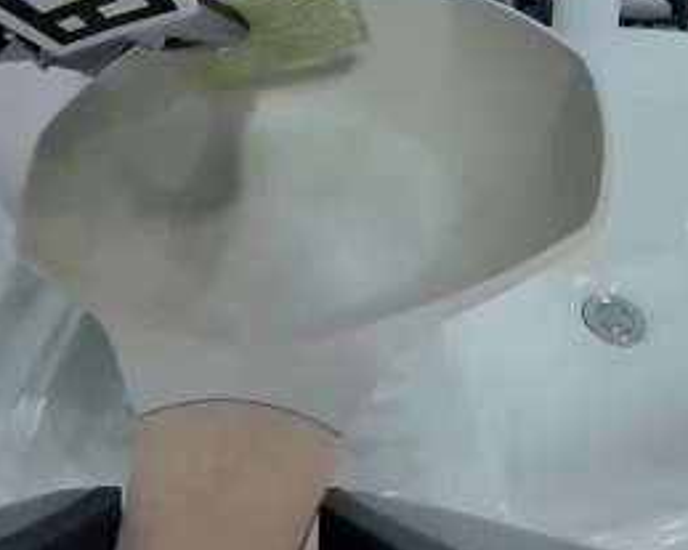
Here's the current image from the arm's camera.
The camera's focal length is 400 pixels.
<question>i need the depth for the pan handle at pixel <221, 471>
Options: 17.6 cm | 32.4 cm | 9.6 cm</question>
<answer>9.6 cm</answer>
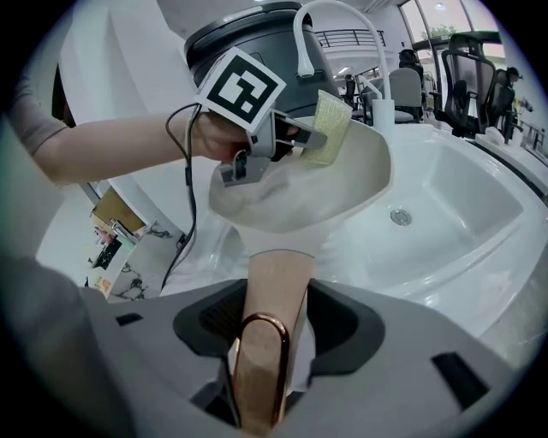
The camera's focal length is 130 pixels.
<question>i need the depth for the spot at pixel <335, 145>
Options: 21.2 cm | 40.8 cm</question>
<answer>21.2 cm</answer>
